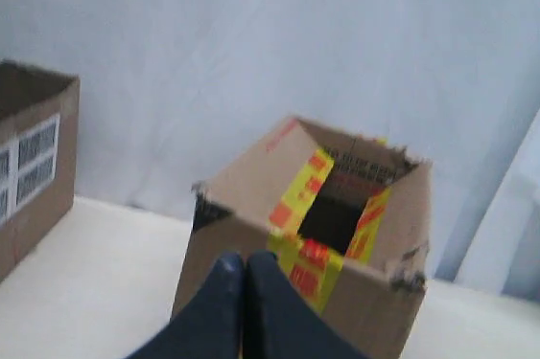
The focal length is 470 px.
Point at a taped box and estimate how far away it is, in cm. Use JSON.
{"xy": [336, 200], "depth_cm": 63.5}
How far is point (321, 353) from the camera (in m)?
0.07
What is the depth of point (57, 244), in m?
0.65
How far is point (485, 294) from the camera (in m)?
0.74
